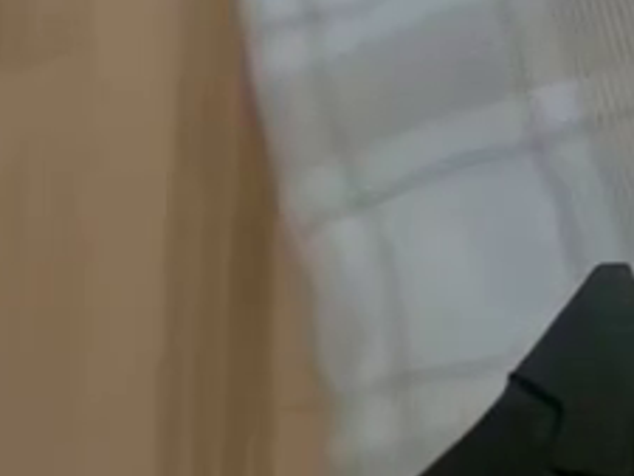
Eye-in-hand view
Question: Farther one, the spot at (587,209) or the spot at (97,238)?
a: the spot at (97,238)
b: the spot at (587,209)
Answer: a

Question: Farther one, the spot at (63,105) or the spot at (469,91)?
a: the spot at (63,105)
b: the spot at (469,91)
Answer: a

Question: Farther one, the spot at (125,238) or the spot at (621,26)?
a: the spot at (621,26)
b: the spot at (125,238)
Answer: b

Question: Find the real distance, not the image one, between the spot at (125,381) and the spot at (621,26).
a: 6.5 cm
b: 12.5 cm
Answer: b

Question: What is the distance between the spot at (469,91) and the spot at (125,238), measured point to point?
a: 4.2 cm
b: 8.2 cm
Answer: b

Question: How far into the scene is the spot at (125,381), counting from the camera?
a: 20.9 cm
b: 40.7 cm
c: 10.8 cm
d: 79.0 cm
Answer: a

